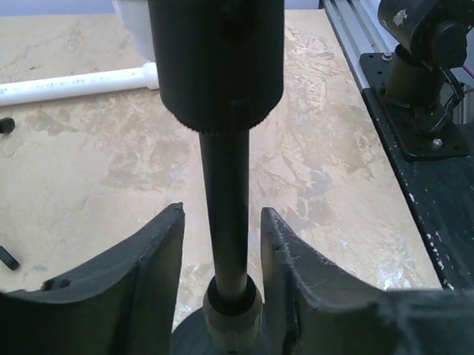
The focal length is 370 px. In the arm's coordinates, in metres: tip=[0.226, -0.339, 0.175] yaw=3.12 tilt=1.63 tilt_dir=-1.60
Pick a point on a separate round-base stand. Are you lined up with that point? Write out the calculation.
Separate round-base stand: pixel (189, 338)
Going straight down, the gripper lands at: (241, 348)
Gap right in the picture ≈ -0.036 m
Gap up in the picture ≈ 0.002 m
Picture right, in the arm's axes = (cos(yaw), sin(yaw)) = (cos(3.12), sin(3.12)) = (-1.000, 0.022)
Picture up, in the arm's axes = (-sin(yaw), cos(yaw)) = (-0.022, -1.000)
Move = gap right × picture right + gap up × picture up = -0.036 × (-1.000, 0.022) + 0.002 × (-0.022, -1.000) = (0.036, -0.003) m
Target = tip + move = (0.226, -0.339) + (0.036, -0.003) = (0.262, -0.342) m
Length of the move = √(0.036² + (-0.003)²) = 0.036 m
Lined up (within 0.02 m)? 0.036 ≥ 0.02, so no
